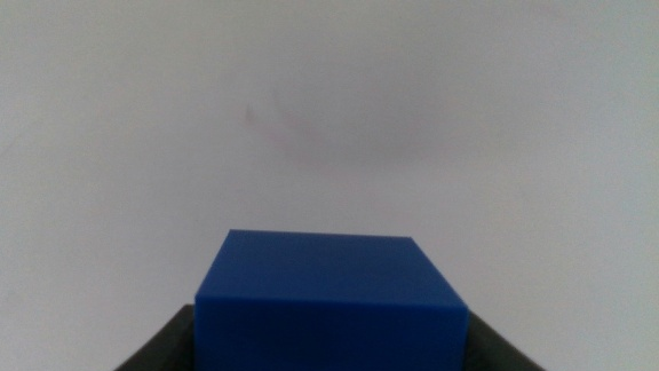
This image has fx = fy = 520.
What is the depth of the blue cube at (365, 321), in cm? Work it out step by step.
Real size ≈ 5.7 cm
Edge pixels: (195, 321), (467, 321)
Size in pixels = 467 − 195 = 272 px
Distance from the camera = focal length × real size ÷ size in pixels = 520 × 5.7 ÷ 272 = 10.9 cm
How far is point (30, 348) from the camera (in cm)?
23.9
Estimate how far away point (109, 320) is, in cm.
23.6
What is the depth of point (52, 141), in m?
0.232
